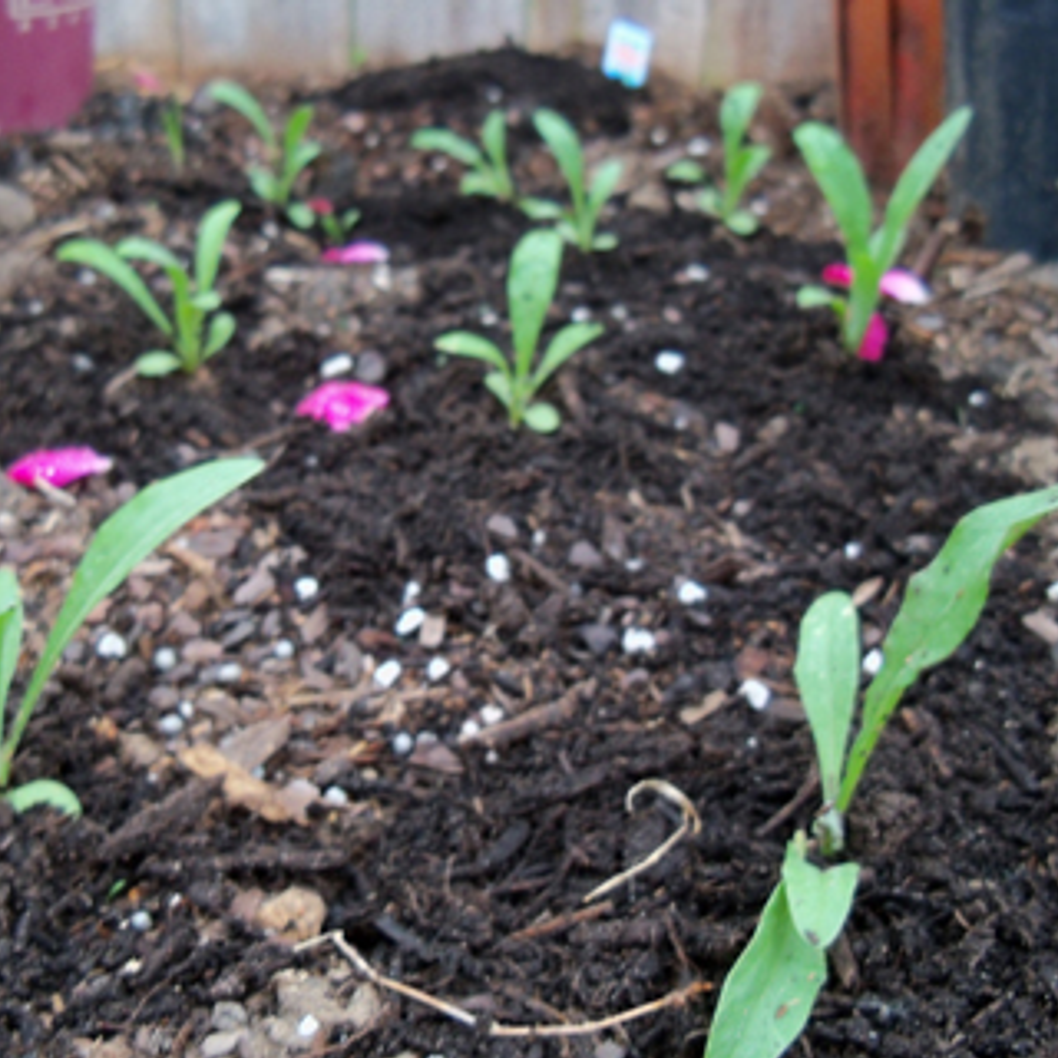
Input: What's the span of the curled dry stem at (x=494, y=1026) along its longest direction?
Output: 8.2 centimetres.
Input: What depth would a depth sensor at the camera report for the curled dry stem at (x=494, y=1026)?
Output: 38.7 centimetres.
